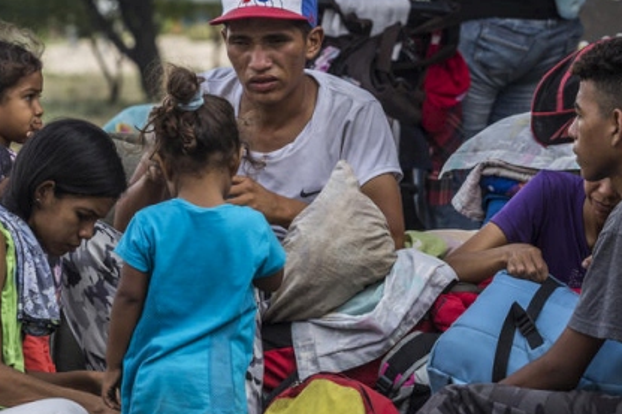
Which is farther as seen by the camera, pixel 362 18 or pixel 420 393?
pixel 362 18

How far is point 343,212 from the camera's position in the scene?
5729mm

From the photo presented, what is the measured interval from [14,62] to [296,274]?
105 centimetres

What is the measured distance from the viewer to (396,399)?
18.4ft

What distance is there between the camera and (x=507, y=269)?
5.62 metres

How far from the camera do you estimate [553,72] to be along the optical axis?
21.6 ft

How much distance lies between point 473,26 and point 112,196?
2606mm

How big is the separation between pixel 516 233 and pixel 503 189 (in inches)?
23.3

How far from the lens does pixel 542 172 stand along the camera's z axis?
19.3 ft

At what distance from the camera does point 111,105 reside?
36.4 meters

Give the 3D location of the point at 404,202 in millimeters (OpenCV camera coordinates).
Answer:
(340, -16, 7284)

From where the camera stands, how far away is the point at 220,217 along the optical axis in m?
4.73

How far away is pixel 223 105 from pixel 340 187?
98 cm

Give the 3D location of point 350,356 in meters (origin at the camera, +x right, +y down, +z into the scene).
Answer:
(0.11, 0.42, 5.58)

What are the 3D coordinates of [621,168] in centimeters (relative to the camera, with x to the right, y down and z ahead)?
(82, -10, 530)

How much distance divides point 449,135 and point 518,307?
2.05m

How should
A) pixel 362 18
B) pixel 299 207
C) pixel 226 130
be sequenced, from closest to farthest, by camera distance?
pixel 226 130 < pixel 299 207 < pixel 362 18

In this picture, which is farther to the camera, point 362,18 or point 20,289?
point 362,18

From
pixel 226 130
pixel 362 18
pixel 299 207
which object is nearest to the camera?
pixel 226 130

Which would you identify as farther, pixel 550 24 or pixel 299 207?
pixel 550 24

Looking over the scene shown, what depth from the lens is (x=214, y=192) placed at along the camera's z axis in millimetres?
4807

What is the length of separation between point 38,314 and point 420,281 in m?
1.31

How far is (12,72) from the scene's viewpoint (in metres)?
5.78
